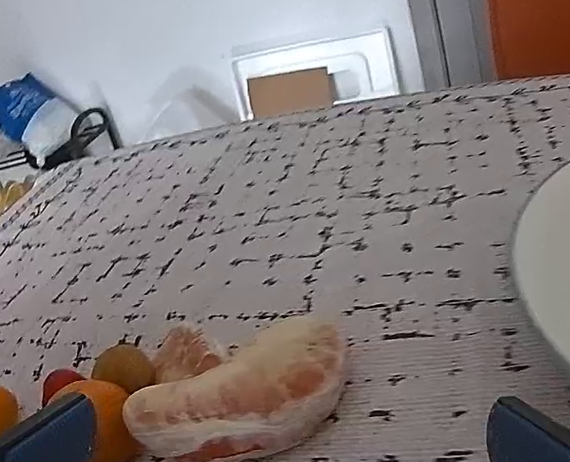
Give me the depth of point (x=270, y=123). I need it in cm. Digits only.
Answer: 51.8
how far away is point (x=0, y=248) from the camera in this shot
I need it in cm. Digits only.
Answer: 44.1
How far is point (x=270, y=123) from point (x=0, y=104), in cm? Digits only.
Answer: 155.2
Compute the depth of point (x=0, y=104) in camera coordinates. I need it in cm. Digits only.
Answer: 175.6
Can you tell how far point (x=469, y=162) is from the camera, in cm? Digits only.
Answer: 35.4
Work out whether point (x=355, y=45) or point (x=320, y=330) is the more distant one.
Answer: point (x=355, y=45)
What is the Euclidean distance between point (x=355, y=45) and point (x=0, y=248), in cm? Digits only.
Answer: 137.2
At what distance from the camera does point (x=375, y=61) appear, in cm? Digits only.
Answer: 164.6
